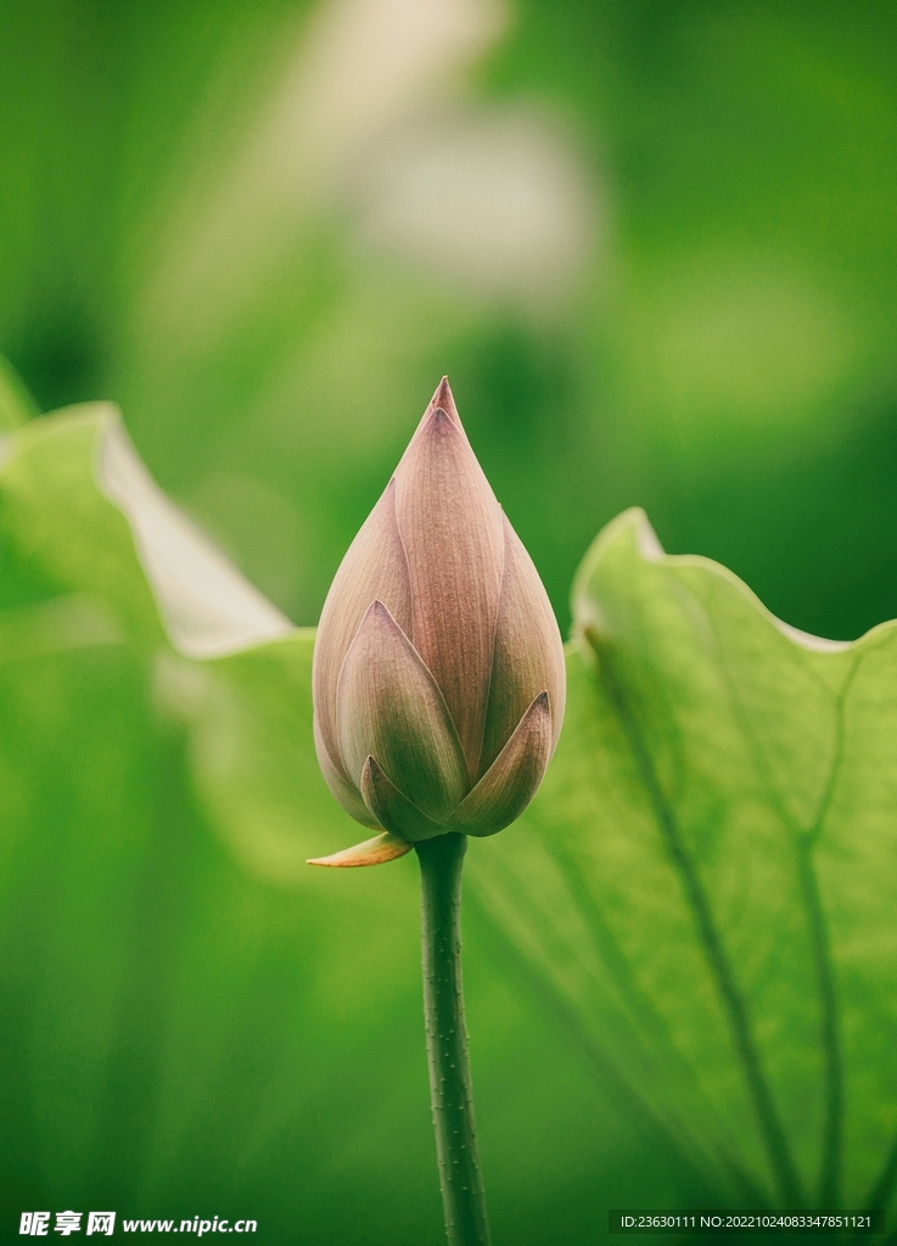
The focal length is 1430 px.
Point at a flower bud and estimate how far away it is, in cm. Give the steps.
Pixel: (436, 656)
Opposite edges: (429, 835), (447, 382)
Size in the image = √((447 - 429)² + (835 - 382)²) = 453 px
Actual size ≈ 9.7 cm
Distance = focal length × actual size / size in the image = 1430 × 9.7 / 453 = 30.6 cm
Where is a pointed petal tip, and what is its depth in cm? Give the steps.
Pixel: (366, 852)
Opposite edges: (306, 864), (409, 843)
Size in the image = √((409 - 306)² + (864 - 843)²) = 105 px
Actual size ≈ 2.3 cm
Distance = focal length × actual size / size in the image = 1430 × 2.3 / 105 = 31.3 cm
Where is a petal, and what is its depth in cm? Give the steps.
Pixel: (452, 566)
Opposite edges: (439, 386), (474, 772)
Size in the image = √((474 - 439)² + (772 - 386)²) = 388 px
Actual size ≈ 8.4 cm
Distance = focal length × actual size / size in the image = 1430 × 8.4 / 388 = 31.0 cm
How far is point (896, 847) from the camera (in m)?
0.422
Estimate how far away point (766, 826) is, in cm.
44.1
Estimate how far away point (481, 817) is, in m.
0.306
